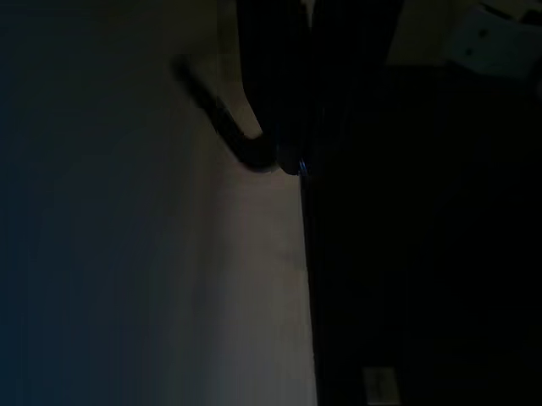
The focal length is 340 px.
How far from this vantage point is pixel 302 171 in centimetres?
10.1
